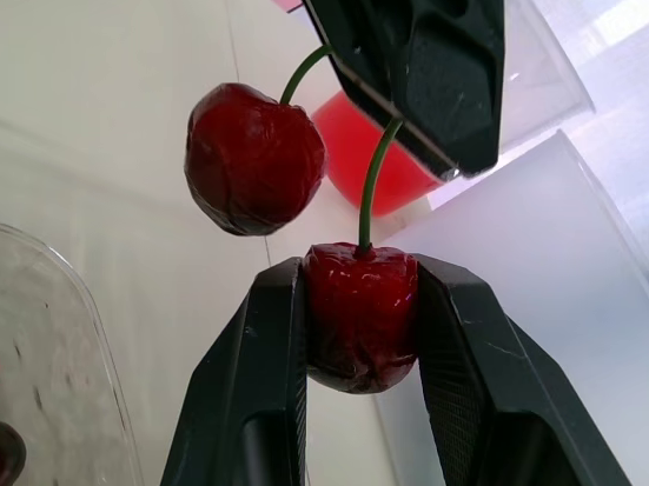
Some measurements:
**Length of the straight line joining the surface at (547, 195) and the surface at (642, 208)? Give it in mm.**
458 mm

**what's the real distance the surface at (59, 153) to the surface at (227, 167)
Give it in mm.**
239 mm

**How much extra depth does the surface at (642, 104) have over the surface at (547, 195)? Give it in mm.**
363 mm

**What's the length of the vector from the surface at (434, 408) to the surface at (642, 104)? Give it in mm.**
811 mm

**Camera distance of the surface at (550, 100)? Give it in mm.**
436 mm

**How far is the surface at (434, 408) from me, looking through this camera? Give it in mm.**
76 mm

